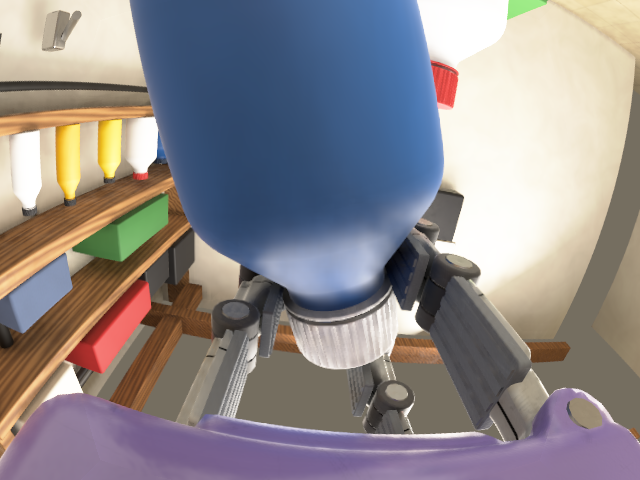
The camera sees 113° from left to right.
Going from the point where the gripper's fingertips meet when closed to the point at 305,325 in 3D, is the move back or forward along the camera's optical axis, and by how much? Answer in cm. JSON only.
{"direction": "back", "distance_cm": 3.8}

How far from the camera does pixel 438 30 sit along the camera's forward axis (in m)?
0.169

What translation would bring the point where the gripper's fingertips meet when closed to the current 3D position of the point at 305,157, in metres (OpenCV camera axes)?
(-0.007, -0.034, -0.085)

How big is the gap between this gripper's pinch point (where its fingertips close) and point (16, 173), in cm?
95.2

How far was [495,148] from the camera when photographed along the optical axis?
1.850 metres

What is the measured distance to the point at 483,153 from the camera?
186.6cm

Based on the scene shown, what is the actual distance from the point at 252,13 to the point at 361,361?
0.109 metres

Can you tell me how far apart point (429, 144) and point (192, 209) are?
60 mm

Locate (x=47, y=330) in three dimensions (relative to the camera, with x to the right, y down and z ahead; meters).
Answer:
(-0.939, 0.312, 0.814)

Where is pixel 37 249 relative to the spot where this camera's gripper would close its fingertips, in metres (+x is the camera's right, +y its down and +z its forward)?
(-0.810, 0.009, 0.536)

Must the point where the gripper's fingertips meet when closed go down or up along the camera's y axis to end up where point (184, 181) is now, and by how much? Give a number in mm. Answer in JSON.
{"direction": "up", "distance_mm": 33}

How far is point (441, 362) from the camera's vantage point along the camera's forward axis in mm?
1953

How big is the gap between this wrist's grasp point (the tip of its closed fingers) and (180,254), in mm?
1839

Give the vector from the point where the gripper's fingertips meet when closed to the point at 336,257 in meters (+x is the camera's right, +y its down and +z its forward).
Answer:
(0.000, -0.014, -0.069)

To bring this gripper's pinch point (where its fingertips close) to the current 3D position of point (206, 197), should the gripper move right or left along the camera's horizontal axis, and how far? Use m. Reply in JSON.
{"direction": "left", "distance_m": 0.029}

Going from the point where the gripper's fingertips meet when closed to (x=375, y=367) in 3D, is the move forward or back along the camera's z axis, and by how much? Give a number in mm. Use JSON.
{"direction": "back", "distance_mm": 26}

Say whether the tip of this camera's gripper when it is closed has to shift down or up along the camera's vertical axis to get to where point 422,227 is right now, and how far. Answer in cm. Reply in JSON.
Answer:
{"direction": "up", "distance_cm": 2.3}

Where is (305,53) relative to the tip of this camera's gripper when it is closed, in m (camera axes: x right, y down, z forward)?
(-0.007, -0.053, -0.093)

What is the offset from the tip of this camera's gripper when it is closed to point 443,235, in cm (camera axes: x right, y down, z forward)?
(75.6, -4.6, 175.8)

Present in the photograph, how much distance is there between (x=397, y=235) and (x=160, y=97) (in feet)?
0.220
